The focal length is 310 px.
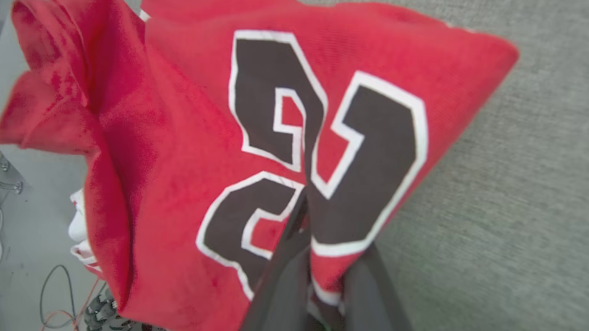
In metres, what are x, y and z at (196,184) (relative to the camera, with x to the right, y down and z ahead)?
(-0.046, 0.009, 0.147)

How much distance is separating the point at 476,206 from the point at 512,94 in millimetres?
38

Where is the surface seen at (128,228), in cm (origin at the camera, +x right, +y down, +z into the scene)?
(-9.2, 3.5, 17.3)

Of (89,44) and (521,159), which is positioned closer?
(521,159)

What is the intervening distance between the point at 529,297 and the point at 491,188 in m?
0.035

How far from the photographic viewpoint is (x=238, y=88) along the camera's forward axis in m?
0.131

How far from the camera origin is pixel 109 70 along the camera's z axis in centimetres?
18.7

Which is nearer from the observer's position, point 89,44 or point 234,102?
point 234,102

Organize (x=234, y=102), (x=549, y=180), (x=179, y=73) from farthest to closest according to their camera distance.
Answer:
1. (x=179, y=73)
2. (x=234, y=102)
3. (x=549, y=180)

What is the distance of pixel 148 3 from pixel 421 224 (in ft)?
0.650

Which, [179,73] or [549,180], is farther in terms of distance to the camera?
[179,73]

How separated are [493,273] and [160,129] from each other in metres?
0.167

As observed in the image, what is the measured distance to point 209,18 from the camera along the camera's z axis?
0.151 m

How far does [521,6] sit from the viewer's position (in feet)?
0.308

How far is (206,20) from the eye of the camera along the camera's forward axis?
0.151m

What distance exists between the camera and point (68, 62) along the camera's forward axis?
16.9 cm

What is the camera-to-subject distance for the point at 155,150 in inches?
6.74

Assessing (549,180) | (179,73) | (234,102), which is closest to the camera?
(549,180)

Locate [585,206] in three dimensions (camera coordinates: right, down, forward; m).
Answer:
(0.086, 0.012, 0.081)

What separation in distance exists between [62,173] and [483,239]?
303 millimetres

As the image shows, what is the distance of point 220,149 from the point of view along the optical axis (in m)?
0.144

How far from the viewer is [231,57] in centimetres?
13.1

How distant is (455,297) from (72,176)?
279mm
